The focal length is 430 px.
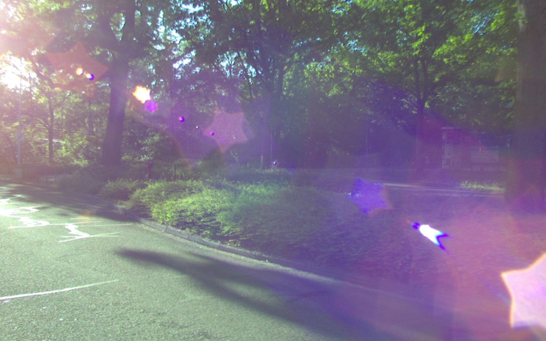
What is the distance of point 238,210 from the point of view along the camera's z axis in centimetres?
809

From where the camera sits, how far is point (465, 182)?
56.0ft

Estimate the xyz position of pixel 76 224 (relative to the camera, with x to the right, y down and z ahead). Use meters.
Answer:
(-5.13, 1.37, 10.93)

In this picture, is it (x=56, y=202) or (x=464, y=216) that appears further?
(x=56, y=202)

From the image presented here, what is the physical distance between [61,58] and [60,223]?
43.1 feet

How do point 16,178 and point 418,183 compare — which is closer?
point 418,183

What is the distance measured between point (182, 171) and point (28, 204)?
11.2 m

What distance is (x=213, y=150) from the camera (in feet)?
142

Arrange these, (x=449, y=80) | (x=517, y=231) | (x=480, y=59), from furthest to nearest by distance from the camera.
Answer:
(x=449, y=80), (x=480, y=59), (x=517, y=231)

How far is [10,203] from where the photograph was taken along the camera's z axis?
16461 mm

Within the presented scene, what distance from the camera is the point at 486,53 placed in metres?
16.1

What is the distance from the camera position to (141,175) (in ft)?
75.4

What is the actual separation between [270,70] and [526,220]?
1302cm

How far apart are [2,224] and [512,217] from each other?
11.4 meters

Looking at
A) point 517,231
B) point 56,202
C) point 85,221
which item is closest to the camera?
point 517,231

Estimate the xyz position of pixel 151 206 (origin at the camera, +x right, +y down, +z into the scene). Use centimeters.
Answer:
(-308, 88, 1069)

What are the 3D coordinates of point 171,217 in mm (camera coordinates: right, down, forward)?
(-2216, 989, 9273)

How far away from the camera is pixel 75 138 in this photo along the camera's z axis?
3638 cm

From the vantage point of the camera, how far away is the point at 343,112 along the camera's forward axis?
34.2 meters

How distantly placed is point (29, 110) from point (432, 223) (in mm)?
35778

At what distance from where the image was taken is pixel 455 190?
15.7 m

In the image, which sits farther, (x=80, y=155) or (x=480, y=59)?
(x=80, y=155)

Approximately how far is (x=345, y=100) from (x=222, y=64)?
16672mm
